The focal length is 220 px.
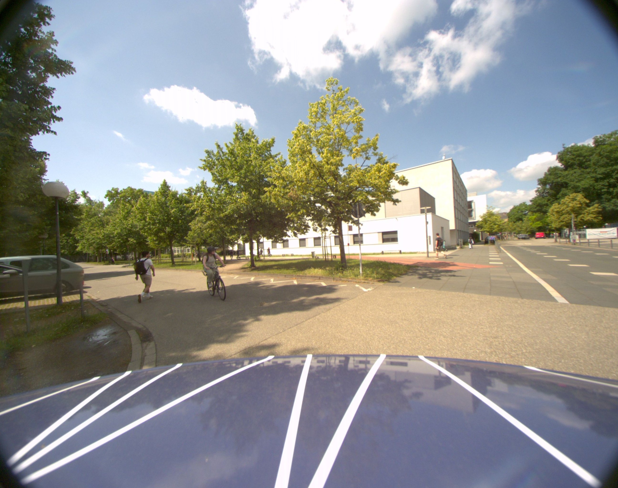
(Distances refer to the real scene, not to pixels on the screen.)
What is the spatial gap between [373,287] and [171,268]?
1927 centimetres

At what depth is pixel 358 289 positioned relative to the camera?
24.3ft

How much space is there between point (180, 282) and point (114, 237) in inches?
1033

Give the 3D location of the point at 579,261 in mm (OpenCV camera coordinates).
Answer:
(15444, 850, 12471)

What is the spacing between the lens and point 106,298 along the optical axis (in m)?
8.94

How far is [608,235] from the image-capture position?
37.7 m

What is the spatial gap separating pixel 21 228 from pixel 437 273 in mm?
27652

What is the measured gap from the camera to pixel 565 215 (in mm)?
30227

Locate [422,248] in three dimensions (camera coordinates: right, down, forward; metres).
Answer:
(13.10, 0.20, 25.30)

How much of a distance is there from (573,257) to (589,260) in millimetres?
2034

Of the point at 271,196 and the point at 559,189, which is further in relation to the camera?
the point at 559,189

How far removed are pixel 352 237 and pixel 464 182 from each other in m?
45.2

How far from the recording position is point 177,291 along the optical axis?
952 centimetres

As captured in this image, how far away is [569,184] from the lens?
138 feet

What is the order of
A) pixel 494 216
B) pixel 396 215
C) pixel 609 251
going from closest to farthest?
1. pixel 609 251
2. pixel 396 215
3. pixel 494 216

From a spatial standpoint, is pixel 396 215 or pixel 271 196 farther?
pixel 396 215

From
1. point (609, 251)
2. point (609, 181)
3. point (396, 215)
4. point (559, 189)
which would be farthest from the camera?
point (559, 189)

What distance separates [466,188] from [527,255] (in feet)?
183

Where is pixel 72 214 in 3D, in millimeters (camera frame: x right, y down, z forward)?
(-20793, -2780, 18948)

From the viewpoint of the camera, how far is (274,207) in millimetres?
12465

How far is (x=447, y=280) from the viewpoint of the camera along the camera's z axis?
26.9ft

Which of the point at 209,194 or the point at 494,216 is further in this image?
the point at 494,216

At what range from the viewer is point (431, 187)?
4129 centimetres
